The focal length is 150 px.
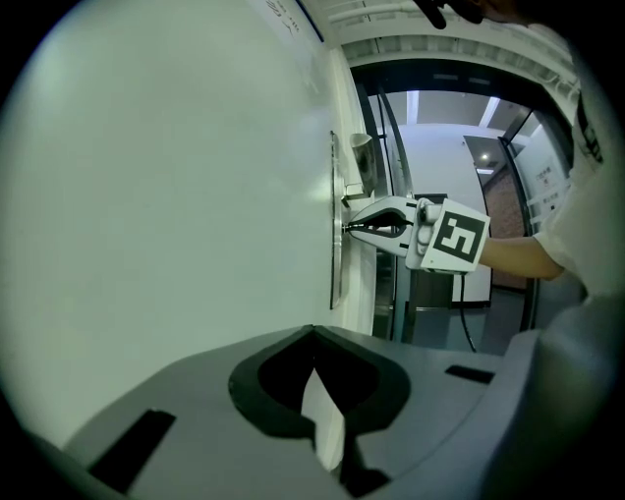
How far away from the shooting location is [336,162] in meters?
0.247

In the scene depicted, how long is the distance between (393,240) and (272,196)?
7.32 inches

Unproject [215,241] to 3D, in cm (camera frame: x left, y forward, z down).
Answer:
(5.2, 7.1, -0.5)

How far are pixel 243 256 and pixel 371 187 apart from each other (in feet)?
0.731

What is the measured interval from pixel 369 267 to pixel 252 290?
0.962ft

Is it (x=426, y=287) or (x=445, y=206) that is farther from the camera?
(x=426, y=287)

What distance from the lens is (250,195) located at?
92 millimetres

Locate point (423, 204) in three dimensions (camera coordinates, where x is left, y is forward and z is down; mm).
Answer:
(-162, 184, -66)

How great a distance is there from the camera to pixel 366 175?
19.1 cm

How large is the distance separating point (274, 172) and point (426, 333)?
241.5 cm

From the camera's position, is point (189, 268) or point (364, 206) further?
point (364, 206)

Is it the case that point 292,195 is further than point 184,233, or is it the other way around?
point 292,195

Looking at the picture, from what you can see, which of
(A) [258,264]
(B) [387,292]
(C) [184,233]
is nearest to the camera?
(C) [184,233]

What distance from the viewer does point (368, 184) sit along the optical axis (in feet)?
0.698

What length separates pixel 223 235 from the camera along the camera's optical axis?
76 millimetres

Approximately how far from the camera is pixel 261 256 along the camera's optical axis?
0.103m

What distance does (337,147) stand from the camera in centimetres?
26.3

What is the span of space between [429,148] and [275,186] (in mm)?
4424

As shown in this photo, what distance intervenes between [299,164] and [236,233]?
0.111m

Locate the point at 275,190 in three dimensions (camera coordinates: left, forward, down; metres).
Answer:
(0.031, 0.116, -0.050)

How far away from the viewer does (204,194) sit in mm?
64

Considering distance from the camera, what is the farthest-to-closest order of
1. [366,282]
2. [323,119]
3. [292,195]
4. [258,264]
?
[366,282] → [323,119] → [292,195] → [258,264]

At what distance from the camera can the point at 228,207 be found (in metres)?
0.078
